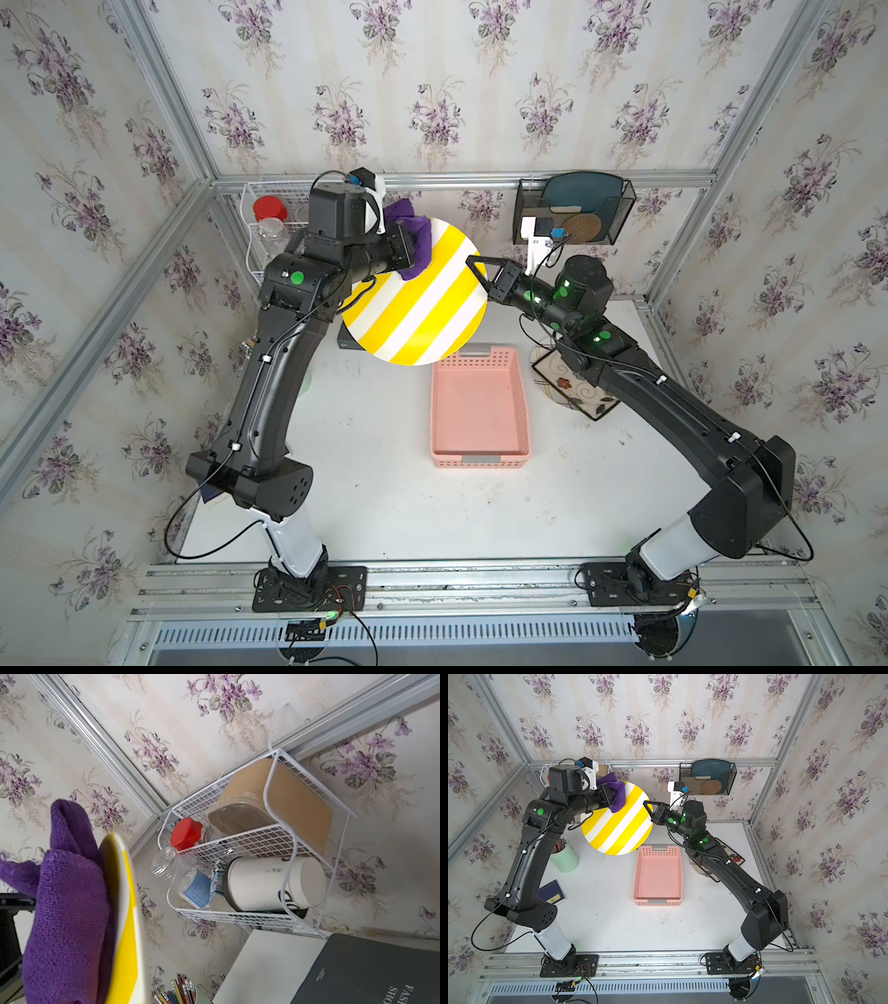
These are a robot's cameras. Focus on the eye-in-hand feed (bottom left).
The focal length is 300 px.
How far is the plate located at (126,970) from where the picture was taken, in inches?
~4.2 in
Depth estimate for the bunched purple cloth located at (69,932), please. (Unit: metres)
~0.117 m
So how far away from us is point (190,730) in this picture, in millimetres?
~580 mm
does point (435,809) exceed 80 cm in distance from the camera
No
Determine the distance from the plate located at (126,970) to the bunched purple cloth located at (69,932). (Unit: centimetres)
~3.2 cm
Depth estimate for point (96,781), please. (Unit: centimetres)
~69.3 cm
